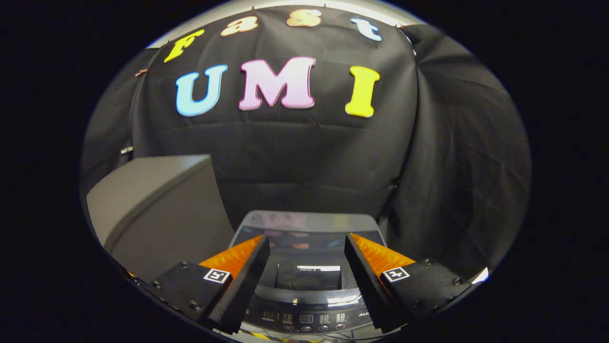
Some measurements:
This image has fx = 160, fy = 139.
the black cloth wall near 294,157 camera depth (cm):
75
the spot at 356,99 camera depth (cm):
62
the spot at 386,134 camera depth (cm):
71
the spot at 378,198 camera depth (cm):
92
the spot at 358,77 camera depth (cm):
56
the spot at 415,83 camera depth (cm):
54
